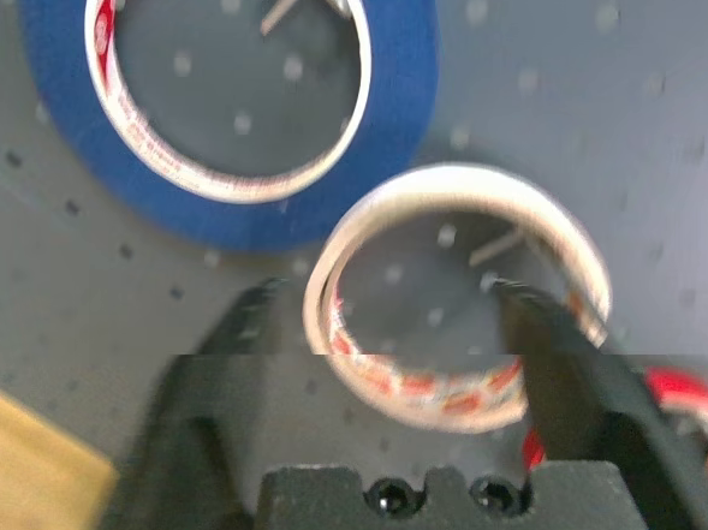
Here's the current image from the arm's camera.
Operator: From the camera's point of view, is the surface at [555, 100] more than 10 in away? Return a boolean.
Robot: False
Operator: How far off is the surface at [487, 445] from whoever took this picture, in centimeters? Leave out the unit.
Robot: 22.4
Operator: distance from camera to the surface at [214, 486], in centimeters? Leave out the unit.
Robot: 8.4
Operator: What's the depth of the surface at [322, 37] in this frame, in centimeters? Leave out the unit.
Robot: 14.0
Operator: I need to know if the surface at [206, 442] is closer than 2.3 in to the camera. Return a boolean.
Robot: False
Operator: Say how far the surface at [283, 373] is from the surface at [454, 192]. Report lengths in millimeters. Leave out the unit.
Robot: 121
